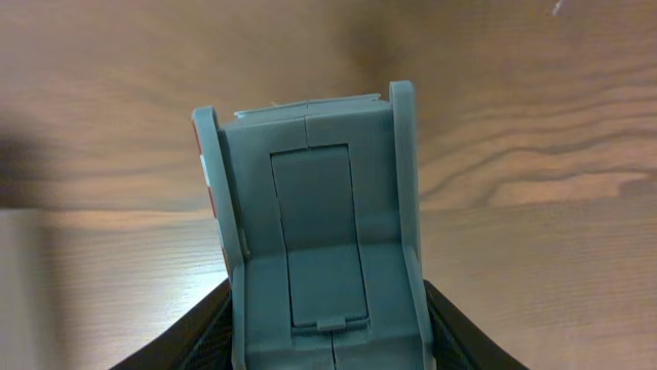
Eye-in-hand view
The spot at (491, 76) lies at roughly twenty-seven centimetres from the camera.
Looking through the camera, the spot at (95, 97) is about twenty-eight centimetres away.
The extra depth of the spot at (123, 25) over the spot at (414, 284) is twenty centimetres.
